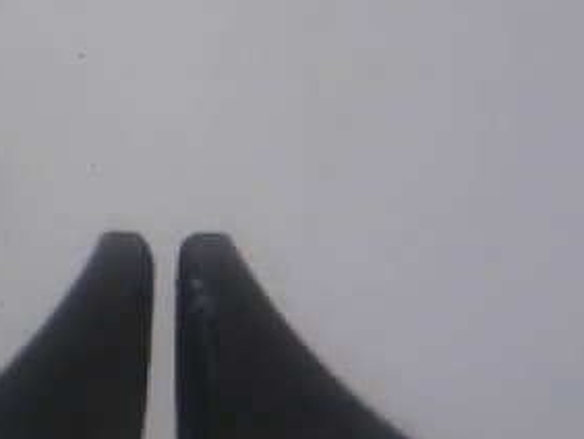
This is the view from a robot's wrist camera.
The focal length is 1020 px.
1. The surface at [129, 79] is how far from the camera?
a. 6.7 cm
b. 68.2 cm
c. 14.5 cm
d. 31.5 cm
b
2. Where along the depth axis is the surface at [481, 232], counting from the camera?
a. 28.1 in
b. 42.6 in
a
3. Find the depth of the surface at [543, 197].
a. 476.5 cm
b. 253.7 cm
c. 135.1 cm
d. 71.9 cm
d
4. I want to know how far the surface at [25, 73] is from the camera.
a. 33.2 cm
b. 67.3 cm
b
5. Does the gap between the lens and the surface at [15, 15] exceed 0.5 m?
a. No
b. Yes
b
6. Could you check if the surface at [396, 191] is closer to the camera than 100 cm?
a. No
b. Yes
b
